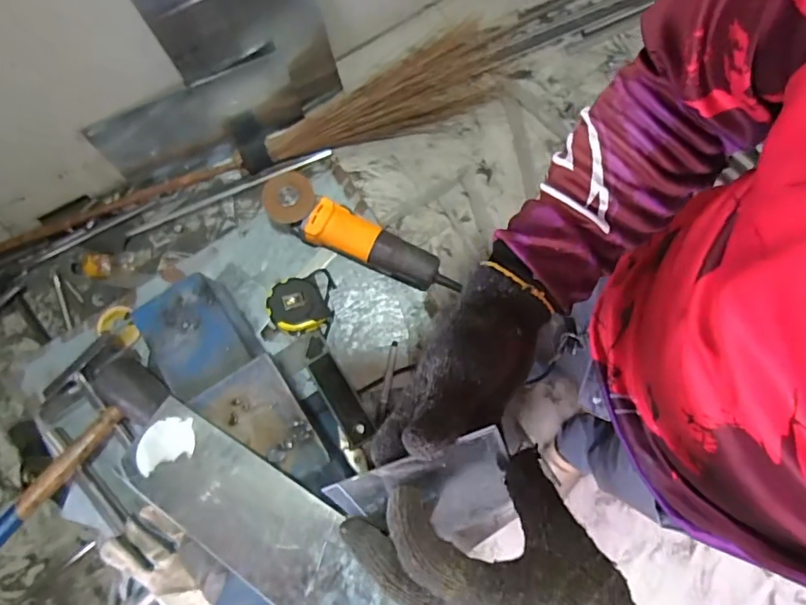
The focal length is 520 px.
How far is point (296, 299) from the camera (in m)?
0.767
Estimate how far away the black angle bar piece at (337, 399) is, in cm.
77.4
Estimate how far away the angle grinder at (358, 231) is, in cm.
80.0
